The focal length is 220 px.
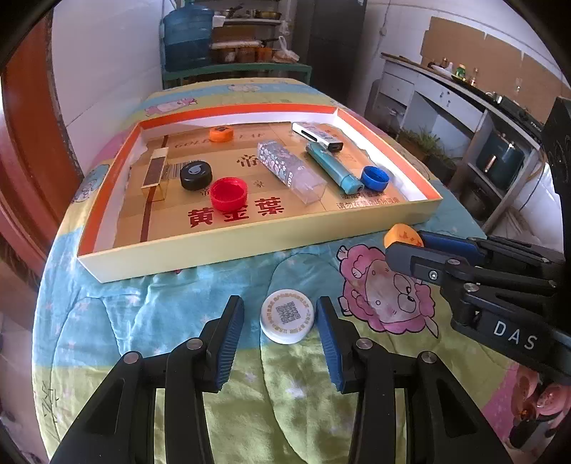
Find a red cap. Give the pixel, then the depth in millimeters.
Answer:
(228,195), 176 millimeters

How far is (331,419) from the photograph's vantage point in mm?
88

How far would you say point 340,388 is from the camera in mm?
65

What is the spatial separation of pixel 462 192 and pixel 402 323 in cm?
136.2

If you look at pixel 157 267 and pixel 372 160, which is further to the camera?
pixel 372 160

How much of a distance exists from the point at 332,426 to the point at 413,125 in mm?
1649

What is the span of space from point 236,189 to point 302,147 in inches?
4.51

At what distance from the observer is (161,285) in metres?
0.126

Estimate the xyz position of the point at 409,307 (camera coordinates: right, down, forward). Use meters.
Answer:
(0.091, 0.045, 0.134)

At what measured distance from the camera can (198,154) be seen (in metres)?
0.214

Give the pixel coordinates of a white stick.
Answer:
[318,136]

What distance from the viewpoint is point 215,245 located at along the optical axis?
0.126 meters

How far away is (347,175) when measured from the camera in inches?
7.76

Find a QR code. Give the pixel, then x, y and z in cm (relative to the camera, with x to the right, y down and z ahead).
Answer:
(287, 316), at (0.3, 3.8, 11.3)

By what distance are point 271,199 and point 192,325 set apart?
11.8 centimetres

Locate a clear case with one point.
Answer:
[291,171]

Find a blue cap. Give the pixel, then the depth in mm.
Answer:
(375,177), 217 mm

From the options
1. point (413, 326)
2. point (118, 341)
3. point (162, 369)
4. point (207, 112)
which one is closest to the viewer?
point (162, 369)

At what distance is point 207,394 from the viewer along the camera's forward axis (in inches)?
3.62

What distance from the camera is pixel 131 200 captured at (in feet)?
0.550

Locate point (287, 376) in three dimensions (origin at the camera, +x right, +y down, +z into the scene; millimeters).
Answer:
(3, 71, 104)

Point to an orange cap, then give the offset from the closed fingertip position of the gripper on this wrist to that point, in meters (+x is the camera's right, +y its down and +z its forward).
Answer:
(221, 135), offset (-0.072, -0.166, 0.103)

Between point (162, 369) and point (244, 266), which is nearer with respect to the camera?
point (162, 369)
